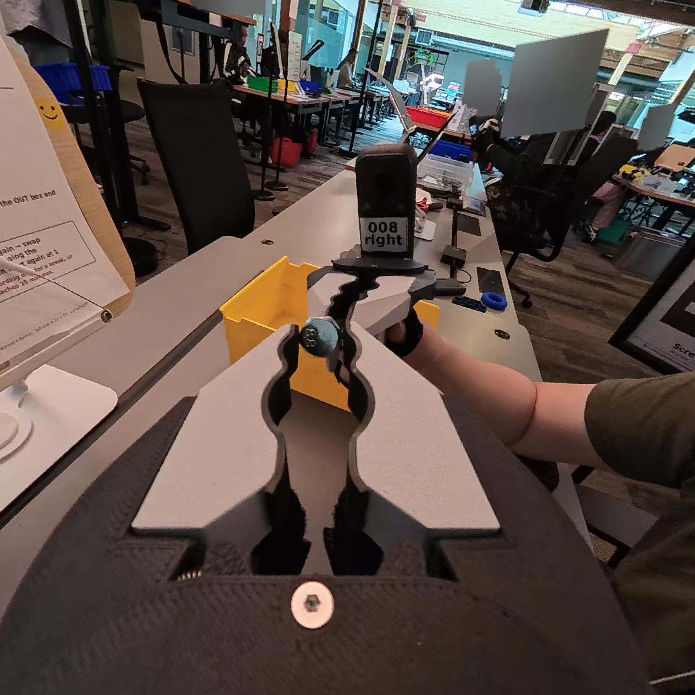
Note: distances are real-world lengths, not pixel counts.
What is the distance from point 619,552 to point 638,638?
274mm

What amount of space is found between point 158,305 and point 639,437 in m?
0.679

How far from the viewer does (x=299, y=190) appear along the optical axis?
378.7 cm

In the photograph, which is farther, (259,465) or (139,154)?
(139,154)

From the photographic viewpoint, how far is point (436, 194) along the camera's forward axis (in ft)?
5.884

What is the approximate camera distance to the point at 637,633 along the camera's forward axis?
35.1cm

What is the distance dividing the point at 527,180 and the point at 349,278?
2.035 m

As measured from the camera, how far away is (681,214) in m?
4.496

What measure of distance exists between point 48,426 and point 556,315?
294.1 centimetres

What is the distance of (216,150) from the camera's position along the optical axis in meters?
1.048

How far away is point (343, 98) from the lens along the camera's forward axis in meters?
5.090

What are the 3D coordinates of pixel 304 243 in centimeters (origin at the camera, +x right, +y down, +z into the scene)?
(-13.4, -30.2, 102.7)

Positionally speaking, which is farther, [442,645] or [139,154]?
[139,154]

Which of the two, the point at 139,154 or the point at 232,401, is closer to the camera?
the point at 232,401

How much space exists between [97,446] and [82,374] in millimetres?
128

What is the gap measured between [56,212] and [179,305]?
31.0 cm

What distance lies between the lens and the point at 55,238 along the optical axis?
0.999ft

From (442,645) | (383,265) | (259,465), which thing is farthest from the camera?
(383,265)

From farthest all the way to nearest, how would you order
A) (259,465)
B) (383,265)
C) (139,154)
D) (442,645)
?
1. (139,154)
2. (383,265)
3. (259,465)
4. (442,645)

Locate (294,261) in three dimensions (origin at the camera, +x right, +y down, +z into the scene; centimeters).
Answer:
(-14.6, -22.2, 91.6)

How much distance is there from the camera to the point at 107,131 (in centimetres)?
200.8

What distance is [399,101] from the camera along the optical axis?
203.4 centimetres

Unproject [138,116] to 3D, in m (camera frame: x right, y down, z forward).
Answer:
(-1.529, -1.670, 2.502)
